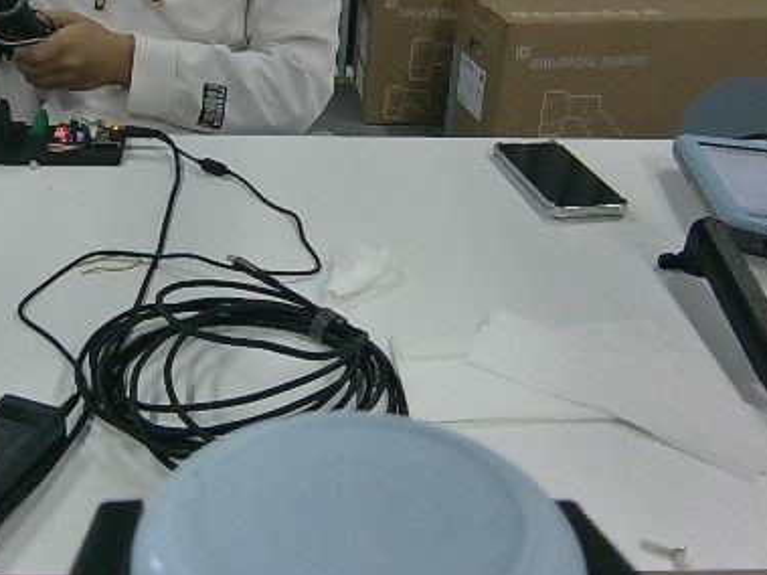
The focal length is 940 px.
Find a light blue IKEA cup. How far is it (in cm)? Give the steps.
Location: (359, 551)
Edge pixels: (134, 552), (579, 552)
Span in the image = 579 - 134 = 445 px
Physical span ~ 5.7 cm
Depth = focal length * physical span / span in the image = 940 * 5.7 / 445 = 12.0 cm
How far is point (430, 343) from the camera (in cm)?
71.6
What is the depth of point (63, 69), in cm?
114.7
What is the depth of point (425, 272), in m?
0.806
